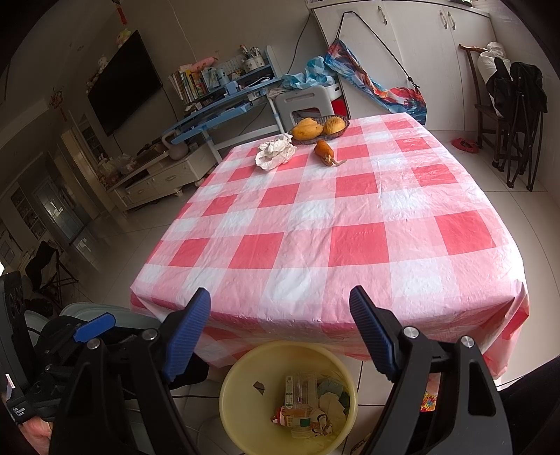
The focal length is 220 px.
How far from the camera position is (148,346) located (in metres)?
0.062

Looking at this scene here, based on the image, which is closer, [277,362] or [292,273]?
[292,273]

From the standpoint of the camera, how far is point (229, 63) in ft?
3.820

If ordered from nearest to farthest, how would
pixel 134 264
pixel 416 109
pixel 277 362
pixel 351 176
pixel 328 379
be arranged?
pixel 351 176, pixel 277 362, pixel 328 379, pixel 416 109, pixel 134 264

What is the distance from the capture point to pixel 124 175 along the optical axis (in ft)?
6.203

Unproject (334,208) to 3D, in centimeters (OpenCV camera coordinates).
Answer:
(6.4, -3.2, 25.0)

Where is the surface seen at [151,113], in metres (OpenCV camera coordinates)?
(-1.255, -1.191, 1.584)

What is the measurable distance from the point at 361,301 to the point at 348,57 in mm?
1259

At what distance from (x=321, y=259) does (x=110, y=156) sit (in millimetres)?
3207

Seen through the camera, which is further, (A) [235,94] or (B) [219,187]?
(A) [235,94]

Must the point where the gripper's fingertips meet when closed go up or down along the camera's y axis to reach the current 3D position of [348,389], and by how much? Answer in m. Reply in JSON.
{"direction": "down", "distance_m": 0.175}

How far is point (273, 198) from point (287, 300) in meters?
0.175

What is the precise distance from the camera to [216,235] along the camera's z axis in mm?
296

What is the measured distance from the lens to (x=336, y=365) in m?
0.264

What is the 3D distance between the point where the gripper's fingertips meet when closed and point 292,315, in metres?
0.049

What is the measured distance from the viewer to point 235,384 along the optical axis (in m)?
0.301

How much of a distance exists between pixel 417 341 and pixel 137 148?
2.706m

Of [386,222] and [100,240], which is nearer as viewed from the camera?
[386,222]

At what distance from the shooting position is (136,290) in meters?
0.267

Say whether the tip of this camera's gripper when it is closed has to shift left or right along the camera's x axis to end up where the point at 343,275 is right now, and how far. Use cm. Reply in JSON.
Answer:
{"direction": "right", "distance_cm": 5.3}

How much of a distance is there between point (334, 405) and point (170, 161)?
188.8 cm

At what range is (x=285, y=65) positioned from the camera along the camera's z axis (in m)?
1.125

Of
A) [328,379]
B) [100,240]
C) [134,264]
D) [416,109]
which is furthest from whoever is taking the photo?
[100,240]

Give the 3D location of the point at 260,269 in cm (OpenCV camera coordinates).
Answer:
(-2.0, 3.5, 21.9)

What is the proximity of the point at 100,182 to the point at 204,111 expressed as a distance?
2162 millimetres

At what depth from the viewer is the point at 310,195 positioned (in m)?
0.286

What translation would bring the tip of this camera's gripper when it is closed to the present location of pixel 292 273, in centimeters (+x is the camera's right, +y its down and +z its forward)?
(1.1, 0.0, 7.0)
